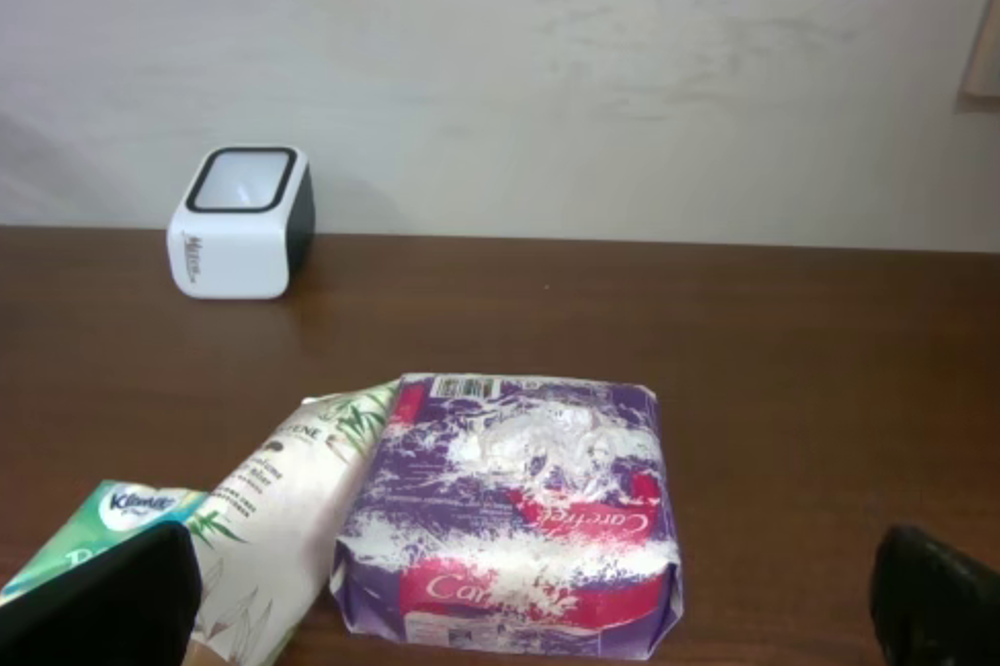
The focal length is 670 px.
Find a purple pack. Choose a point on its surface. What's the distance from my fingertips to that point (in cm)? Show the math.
Where the fingertips would meet: at (523, 561), depth ≈ 9.5 cm
Purple pack: at (511, 556), depth ≈ 23.9 cm
Forward = object depth − fingertip depth = 23.9 − 9.5 = 14.4 cm
Right of the fingertips ≈ -0.5 cm
Down from the fingertips ≈ 5.1 cm
Total distance = √(forward² + right² + down²) = √(14.4² + (-0.5)² + 5.1²) = 15.3 cm
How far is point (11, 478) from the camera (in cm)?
34.7
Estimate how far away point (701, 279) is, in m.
0.563
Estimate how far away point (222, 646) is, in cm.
22.3
